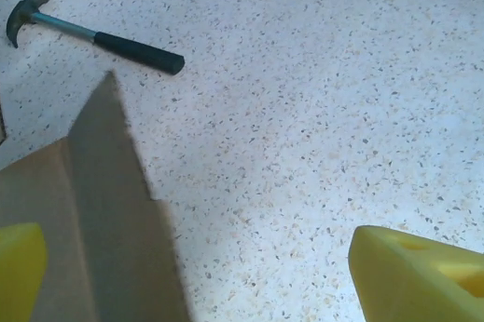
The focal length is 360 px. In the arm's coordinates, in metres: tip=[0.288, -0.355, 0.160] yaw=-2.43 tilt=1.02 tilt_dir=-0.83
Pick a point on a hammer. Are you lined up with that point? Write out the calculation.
Hammer: at (26, 12)
Going straight down, the gripper lands at: (209, 294)
Offset right in the image ≈ -0.161 m
Offset up in the image ≈ 0.228 m
Image right, in the arm's axes = (cos(yaw), sin(yaw)) = (cos(-2.43), sin(-2.43)) = (-0.757, -0.653)
Image up, in the arm's axes = (-sin(yaw), cos(yaw)) = (0.653, -0.757)
Move = offset right × image right + offset up × image up = -0.161 × (-0.757, -0.653) + 0.228 × (0.653, -0.757) = (0.271, -0.067) m
New position = tip + move = (0.288, -0.355) + (0.271, -0.067) = (0.559, -0.422) m
Distance to move = √(0.271² + (-0.067)²) = 0.279 m
Lined up (within 0.02 m)? 0.279 ≥ 0.02, so no
